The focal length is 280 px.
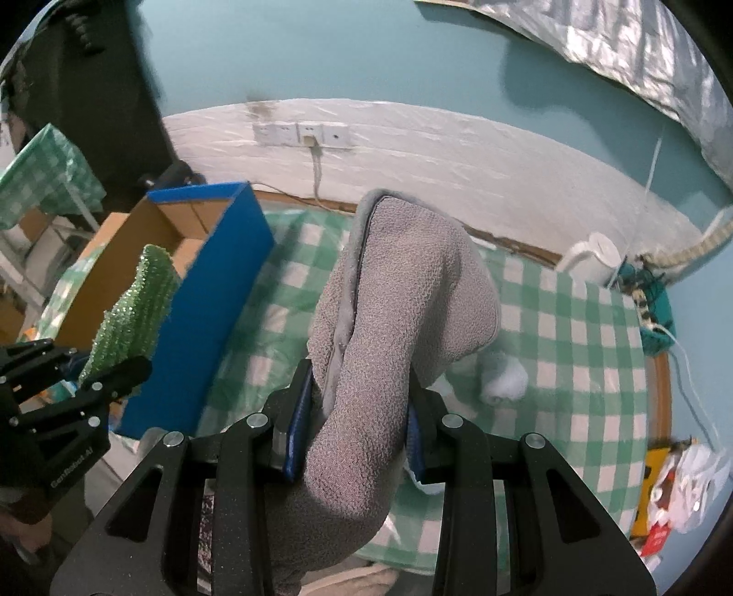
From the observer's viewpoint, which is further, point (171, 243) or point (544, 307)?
point (171, 243)

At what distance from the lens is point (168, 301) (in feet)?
0.477

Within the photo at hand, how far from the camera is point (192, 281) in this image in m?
0.241

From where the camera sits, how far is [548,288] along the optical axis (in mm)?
340

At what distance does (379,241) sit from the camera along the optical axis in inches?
5.06

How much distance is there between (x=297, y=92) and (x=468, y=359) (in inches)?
31.59

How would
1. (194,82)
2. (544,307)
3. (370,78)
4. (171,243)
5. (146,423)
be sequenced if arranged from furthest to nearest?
(194,82), (370,78), (171,243), (544,307), (146,423)

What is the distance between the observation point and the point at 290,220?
42.2cm

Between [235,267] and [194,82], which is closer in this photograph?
[235,267]

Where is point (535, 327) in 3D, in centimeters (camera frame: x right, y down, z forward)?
(24.5, 4.1, 32.5)

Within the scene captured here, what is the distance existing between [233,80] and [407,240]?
0.930 meters

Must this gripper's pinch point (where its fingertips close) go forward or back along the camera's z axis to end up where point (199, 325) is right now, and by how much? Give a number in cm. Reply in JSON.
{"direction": "forward", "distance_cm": 12.9}

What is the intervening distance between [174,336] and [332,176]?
31.54 inches

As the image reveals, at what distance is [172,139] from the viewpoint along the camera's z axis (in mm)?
901

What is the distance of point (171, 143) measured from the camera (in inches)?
36.37

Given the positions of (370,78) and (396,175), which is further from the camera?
(396,175)

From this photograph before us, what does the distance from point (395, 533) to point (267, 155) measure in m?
1.054

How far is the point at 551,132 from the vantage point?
0.491m

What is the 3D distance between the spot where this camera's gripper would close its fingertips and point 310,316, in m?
0.218

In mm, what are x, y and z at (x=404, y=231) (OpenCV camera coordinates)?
(23, -31, 129)

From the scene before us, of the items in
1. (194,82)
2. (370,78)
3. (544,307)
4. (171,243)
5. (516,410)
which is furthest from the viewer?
(194,82)

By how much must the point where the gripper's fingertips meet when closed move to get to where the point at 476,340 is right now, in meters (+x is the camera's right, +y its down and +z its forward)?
(0.063, -0.013, 0.009)

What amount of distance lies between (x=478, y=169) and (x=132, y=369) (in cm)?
83.4

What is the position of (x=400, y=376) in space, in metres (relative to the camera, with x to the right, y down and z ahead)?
(0.016, 0.028, 0.095)

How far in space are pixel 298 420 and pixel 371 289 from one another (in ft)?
0.197

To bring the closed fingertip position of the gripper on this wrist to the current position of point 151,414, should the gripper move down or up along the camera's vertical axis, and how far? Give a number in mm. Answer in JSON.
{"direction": "down", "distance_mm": 71}

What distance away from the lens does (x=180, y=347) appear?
23.3 cm
